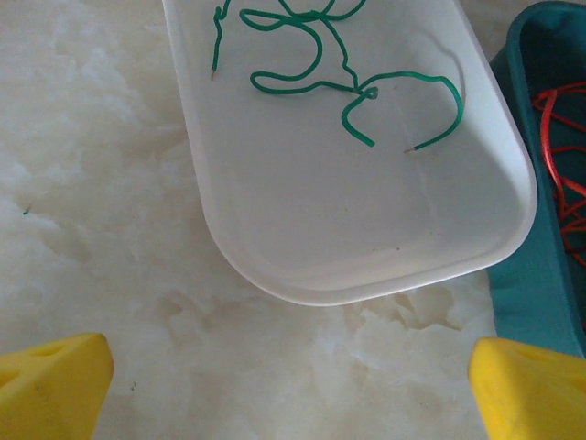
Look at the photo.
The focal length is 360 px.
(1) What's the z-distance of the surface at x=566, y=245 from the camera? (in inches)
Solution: 9.6 in.
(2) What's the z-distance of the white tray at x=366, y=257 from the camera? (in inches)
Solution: 8.5 in.
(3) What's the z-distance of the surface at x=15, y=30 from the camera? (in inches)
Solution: 8.7 in.
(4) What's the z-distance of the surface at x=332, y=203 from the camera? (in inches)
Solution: 8.8 in.
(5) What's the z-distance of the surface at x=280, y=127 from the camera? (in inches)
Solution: 9.1 in.
